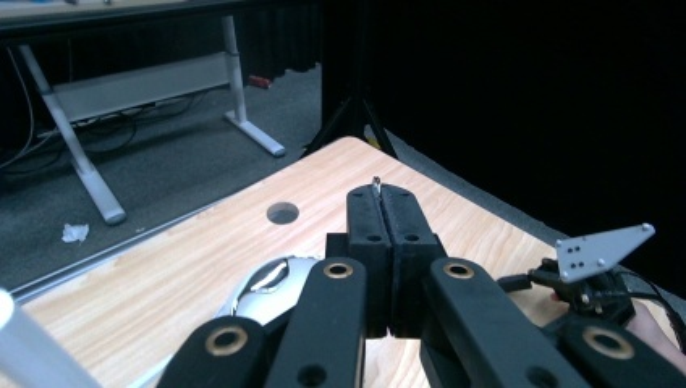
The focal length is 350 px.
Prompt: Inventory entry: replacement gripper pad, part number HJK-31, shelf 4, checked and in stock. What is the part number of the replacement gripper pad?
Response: HJK-31

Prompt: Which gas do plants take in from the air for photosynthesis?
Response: Carbon dioxide

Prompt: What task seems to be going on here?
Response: A black gripper is being held or moved over a table, with its jaws closed.

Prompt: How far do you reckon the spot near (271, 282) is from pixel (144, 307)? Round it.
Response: 8 inches

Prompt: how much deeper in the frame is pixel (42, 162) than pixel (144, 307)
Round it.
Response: 45 inches

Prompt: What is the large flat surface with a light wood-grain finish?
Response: A table top

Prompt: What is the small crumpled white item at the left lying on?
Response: The crumpled white item is lying on the grey carpet.

